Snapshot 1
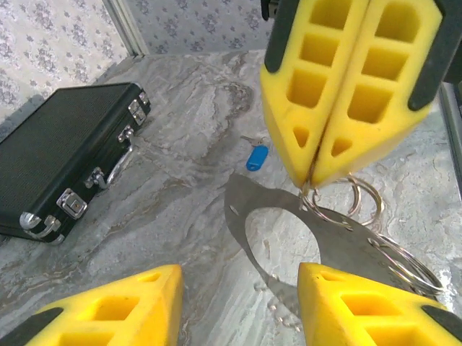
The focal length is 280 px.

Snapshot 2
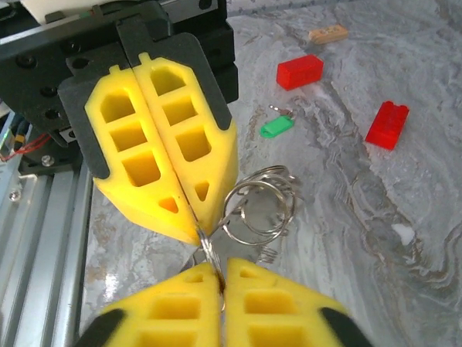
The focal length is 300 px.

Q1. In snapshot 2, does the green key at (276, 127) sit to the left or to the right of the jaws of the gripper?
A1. right

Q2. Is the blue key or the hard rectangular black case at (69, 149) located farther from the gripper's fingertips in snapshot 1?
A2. the hard rectangular black case

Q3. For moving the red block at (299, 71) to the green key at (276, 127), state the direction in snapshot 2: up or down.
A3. down

